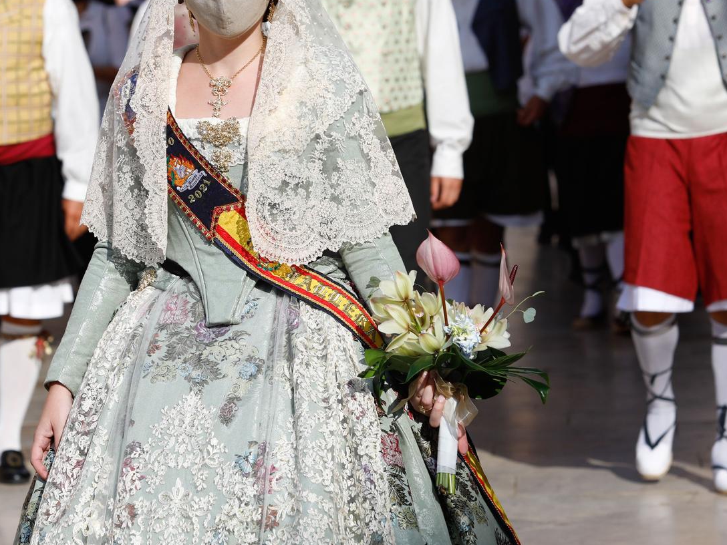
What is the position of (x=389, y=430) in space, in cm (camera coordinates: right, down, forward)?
(5, 28, 643)

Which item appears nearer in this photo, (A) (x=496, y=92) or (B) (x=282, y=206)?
(B) (x=282, y=206)

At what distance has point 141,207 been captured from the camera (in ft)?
22.5

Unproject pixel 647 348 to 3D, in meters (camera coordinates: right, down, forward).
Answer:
(0.94, 0.25, 11.89)

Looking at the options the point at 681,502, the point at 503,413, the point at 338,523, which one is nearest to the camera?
the point at 338,523

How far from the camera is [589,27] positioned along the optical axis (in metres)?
11.4

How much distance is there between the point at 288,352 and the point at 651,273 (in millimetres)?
5122

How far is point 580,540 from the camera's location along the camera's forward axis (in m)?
10.5

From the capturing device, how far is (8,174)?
12033 millimetres

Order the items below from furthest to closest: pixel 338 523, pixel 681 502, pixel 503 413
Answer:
pixel 503 413 → pixel 681 502 → pixel 338 523

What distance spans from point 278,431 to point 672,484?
5.68 meters

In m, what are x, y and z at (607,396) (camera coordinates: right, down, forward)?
(1.01, 0.51, 14.92)

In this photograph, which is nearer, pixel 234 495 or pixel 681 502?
pixel 234 495

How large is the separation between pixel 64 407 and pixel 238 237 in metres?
0.46

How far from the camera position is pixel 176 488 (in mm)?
6230

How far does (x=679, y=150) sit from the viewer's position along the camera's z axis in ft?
37.5

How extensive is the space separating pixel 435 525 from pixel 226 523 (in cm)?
41

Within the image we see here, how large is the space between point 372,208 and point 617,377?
9176 mm

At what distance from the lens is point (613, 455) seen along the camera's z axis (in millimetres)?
12717

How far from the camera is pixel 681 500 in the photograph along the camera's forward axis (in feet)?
37.3

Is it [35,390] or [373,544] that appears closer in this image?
[373,544]

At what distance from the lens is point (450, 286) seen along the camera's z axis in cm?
1587

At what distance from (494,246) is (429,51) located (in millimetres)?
4422
